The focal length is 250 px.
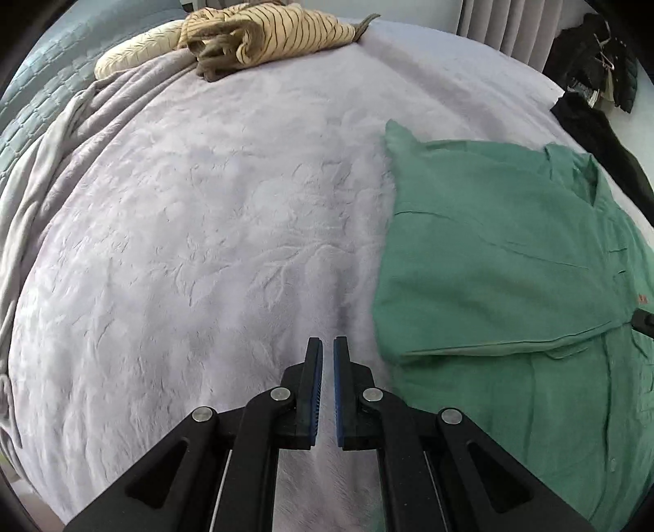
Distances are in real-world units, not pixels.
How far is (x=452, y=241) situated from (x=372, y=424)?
130 mm

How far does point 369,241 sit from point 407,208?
38mm

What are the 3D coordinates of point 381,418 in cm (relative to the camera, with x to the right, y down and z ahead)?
(1.7, 4.2, 6.6)

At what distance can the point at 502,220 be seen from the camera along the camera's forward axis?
6.40 inches

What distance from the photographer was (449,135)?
0.243m

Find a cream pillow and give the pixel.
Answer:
(135,49)

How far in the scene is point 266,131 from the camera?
258mm

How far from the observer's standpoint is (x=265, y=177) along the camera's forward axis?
0.225 meters

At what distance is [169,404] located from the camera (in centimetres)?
13.7

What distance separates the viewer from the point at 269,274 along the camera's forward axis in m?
0.180

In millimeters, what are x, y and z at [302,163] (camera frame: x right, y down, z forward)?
(-23, -115, 231)

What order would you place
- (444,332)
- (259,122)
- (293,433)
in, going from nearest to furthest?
(293,433)
(444,332)
(259,122)

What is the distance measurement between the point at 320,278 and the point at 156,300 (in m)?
0.134

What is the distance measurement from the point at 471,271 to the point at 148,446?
0.260 metres

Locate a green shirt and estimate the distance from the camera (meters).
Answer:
(510, 262), 0.148 meters

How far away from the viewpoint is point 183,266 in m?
0.183

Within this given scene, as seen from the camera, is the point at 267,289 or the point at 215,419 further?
the point at 267,289

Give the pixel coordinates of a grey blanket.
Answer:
(36, 172)

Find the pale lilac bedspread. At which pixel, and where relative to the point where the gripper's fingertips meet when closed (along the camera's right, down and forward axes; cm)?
(204,228), offset (-10.6, -7.9, 6.8)

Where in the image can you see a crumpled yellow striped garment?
[261,37]

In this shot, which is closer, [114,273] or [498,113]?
[114,273]

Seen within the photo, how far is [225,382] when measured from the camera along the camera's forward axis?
14.6 centimetres
